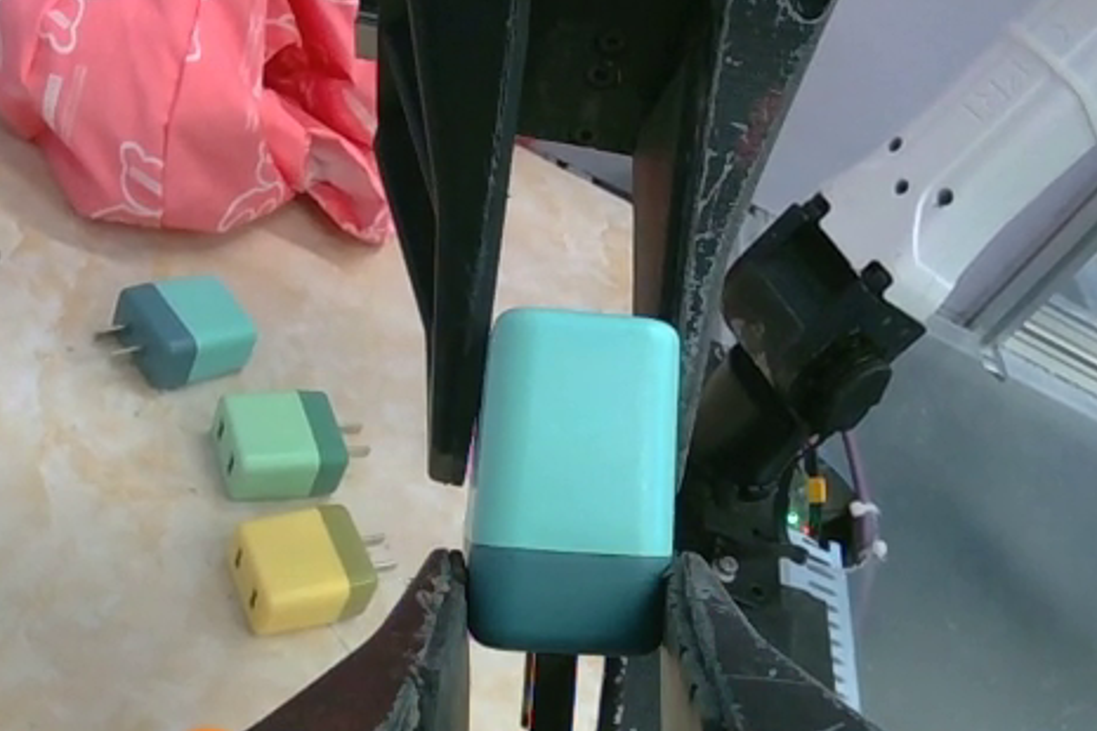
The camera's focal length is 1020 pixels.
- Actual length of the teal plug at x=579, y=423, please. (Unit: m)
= 0.044
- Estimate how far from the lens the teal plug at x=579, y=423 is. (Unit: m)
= 0.132
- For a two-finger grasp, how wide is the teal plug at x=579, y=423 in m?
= 0.026
